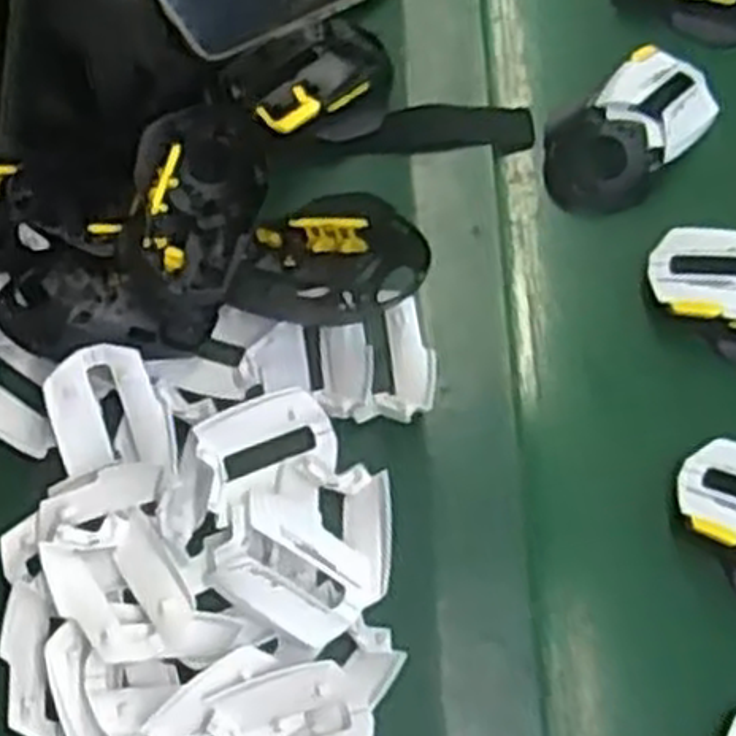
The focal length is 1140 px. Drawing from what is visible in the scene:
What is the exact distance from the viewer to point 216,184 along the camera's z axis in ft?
2.129

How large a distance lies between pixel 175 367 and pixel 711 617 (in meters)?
0.312

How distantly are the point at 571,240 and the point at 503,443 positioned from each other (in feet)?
0.439

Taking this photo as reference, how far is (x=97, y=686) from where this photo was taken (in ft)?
1.821

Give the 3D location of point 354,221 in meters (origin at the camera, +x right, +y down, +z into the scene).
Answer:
(-0.009, -0.082, 0.640)

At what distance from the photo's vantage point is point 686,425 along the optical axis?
648mm

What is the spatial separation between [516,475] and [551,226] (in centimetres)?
15.5

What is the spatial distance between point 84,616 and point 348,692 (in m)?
0.136

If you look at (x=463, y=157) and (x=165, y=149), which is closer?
(x=165, y=149)

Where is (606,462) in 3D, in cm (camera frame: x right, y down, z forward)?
(12.9, 5.1, 64.2)

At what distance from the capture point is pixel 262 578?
57.9cm

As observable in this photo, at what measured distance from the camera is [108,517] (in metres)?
0.587

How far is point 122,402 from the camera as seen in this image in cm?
60.4

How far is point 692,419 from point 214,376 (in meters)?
0.265

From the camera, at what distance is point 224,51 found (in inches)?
26.11

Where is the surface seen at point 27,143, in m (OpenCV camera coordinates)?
(-0.193, -0.127, 0.630)

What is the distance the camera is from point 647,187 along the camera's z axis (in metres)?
0.704

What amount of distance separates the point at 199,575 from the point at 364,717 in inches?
4.32

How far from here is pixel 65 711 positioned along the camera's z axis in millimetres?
553

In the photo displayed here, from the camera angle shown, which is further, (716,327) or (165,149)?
(716,327)
